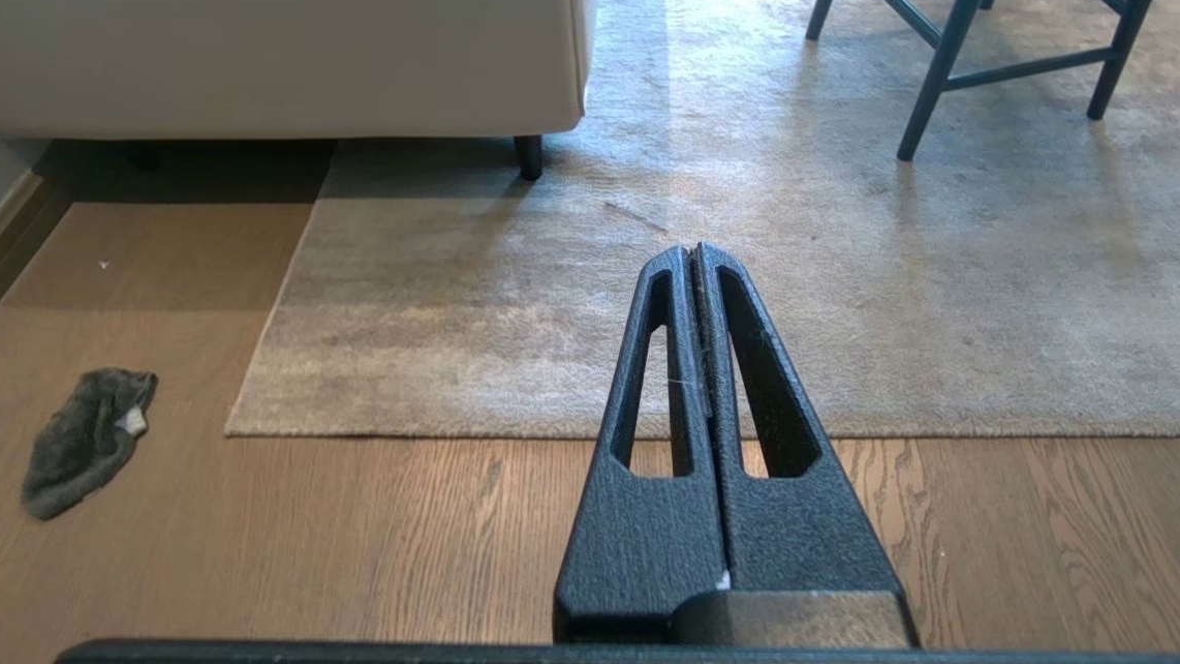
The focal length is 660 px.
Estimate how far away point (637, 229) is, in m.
1.00
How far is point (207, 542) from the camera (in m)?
0.74
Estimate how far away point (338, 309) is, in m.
0.92
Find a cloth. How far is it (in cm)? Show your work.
Position in the image: (87, 440)
Endpoints: (52, 414), (123, 467)
Size in the image = sqrt((123 - 52)^2 + (467 - 414)^2) = 89 px
True size ≈ 10.0 cm
Depth = focal length * true size / size in the image = 660 * 10.0 / 89 = 74.2 cm
